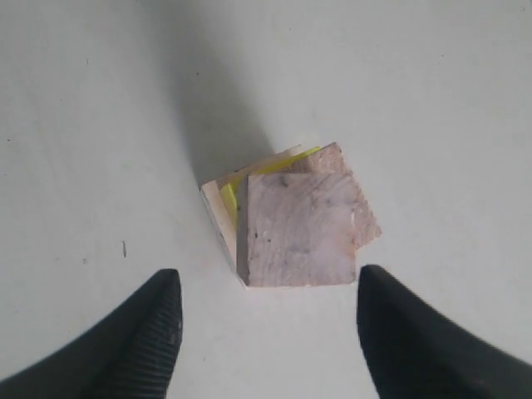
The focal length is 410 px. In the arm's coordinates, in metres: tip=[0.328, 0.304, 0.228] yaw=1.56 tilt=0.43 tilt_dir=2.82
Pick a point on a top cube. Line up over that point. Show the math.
Top cube: pixel (299, 229)
Going straight down, the gripper lands at: (260, 284)
Gap right in the picture: about 0.014 m
Gap up in the picture: about 0.019 m
Picture right, in the arm's axes = (cos(yaw), sin(yaw)) = (cos(1.56), sin(1.56)) = (0.011, 1.000)
Picture up, in the arm's axes = (-sin(yaw), cos(yaw)) = (-1.000, 0.011)
Move = gap right * picture right + gap up * picture up = 0.014 * (0.011, 1.000) + 0.019 * (-1.000, 0.011) = (-0.019, 0.014) m
Goal = tip + move = (0.328, 0.304) + (-0.019, 0.014) = (0.309, 0.318) m
Length of the move = sqrt((-0.019)^2 + 0.014^2) = 0.024 m
Lined up before moving (within 0.02 m)? 0.024 >= 0.02, so no
